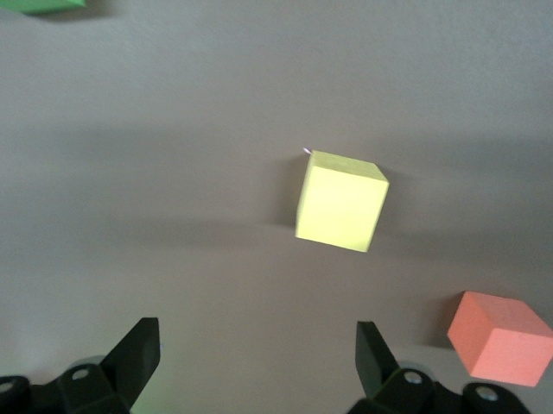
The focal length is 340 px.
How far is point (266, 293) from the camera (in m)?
0.373
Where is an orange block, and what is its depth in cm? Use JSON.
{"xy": [498, 338], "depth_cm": 30.0}
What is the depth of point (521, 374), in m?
0.312
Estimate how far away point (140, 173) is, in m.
0.333
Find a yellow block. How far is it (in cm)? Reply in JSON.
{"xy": [340, 200], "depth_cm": 26.0}
